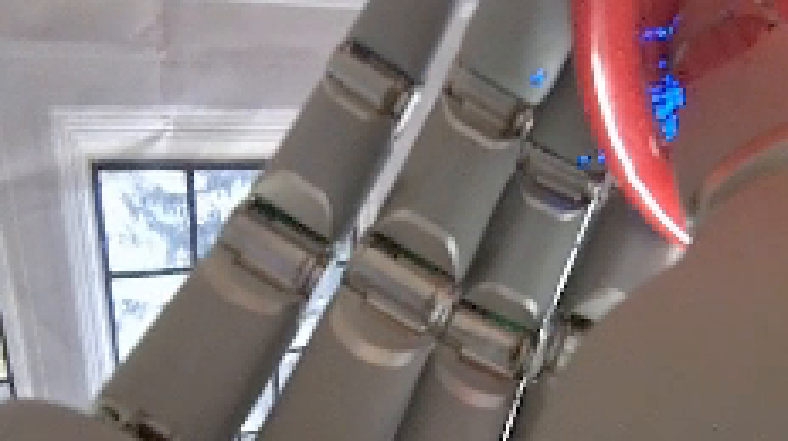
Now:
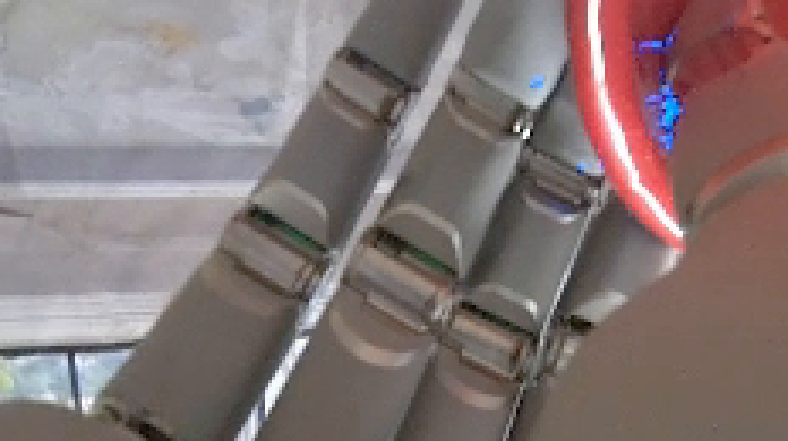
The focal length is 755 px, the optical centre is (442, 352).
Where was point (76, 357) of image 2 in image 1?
out of view
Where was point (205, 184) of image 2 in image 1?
out of view
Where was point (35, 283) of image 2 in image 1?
out of view
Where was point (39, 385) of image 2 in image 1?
out of view
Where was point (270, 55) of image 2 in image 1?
out of view
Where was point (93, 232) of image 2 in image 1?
out of view
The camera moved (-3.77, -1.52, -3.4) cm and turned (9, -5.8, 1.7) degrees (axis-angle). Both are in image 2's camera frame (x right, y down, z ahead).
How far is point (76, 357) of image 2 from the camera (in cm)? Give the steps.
Match in image 1: out of view, so can't triangulate
Depth ~ 49.1 cm
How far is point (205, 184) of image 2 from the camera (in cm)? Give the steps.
Match in image 1: out of view, so can't triangulate
Depth ~ 48.5 cm
